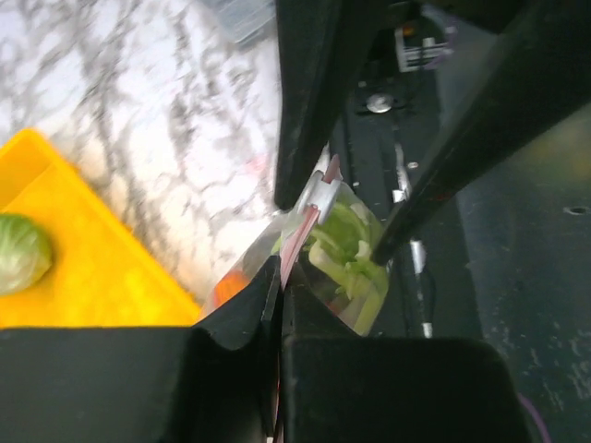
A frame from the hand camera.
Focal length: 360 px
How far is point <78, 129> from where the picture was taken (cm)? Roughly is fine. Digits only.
53
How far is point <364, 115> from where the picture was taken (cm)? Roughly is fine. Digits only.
49
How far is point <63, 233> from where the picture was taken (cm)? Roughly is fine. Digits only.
49
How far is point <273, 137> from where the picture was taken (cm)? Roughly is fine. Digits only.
49
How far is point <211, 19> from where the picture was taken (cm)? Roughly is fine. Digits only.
55
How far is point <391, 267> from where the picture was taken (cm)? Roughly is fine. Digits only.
43
